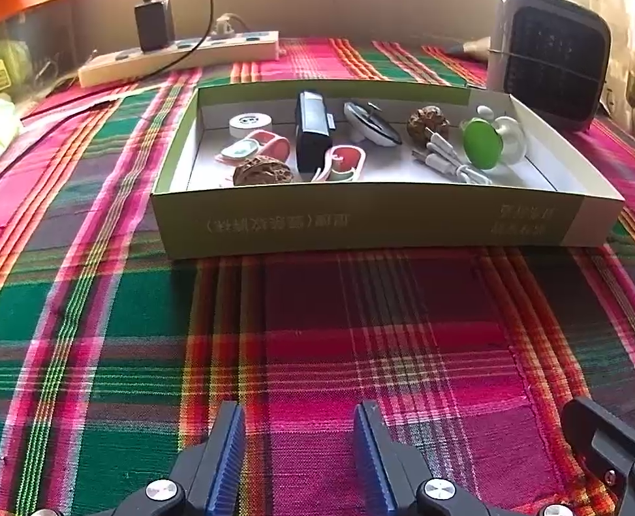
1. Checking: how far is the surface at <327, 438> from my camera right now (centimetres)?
11.8cm.
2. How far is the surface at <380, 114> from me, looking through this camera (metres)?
0.282m.
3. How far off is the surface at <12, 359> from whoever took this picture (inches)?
5.2in.
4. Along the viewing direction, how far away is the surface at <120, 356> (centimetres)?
13.8cm.
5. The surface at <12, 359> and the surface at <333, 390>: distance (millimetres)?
137mm.
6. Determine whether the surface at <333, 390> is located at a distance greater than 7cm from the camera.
Yes.
